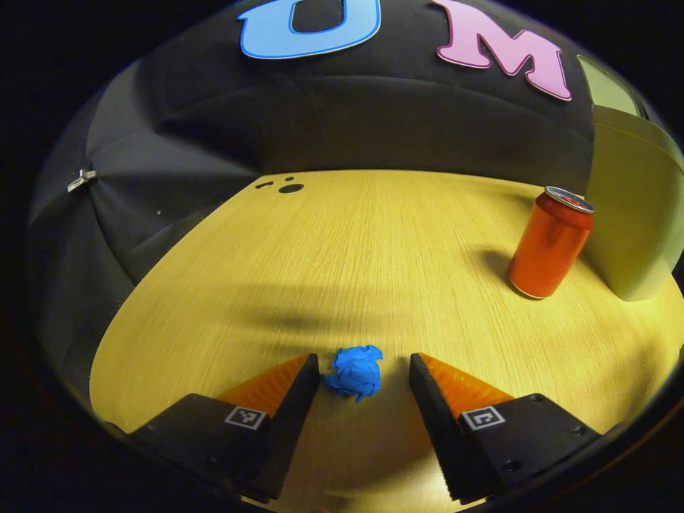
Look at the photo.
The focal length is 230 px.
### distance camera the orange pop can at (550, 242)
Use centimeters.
13.7 cm

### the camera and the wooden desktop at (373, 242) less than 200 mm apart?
no

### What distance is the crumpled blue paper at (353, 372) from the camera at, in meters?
0.132 m

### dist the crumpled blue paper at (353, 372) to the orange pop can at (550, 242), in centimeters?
20.3 cm

